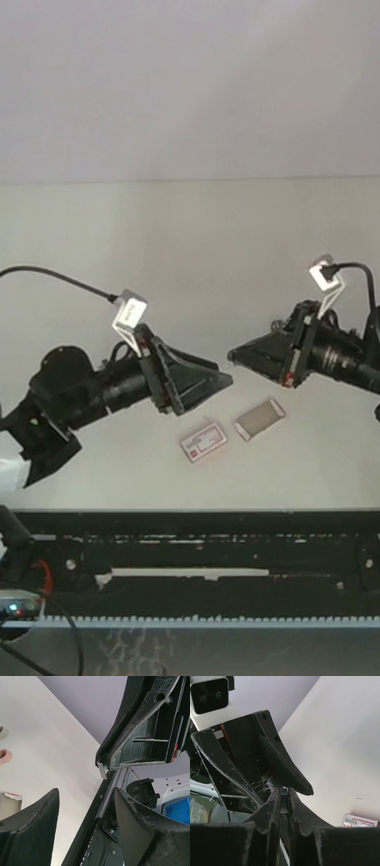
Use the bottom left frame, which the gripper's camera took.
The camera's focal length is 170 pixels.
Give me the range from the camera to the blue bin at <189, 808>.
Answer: It's roughly 73.6cm from the lens.
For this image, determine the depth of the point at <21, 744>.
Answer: It's about 42.9cm away.
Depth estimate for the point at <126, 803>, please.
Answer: 10.5cm, roughly.
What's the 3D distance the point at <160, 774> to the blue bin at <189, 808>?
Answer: Looks like 18.6cm.
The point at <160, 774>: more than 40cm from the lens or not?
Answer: Yes.
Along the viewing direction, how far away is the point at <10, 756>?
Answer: The camera is 31.2cm from the point at <10, 756>.
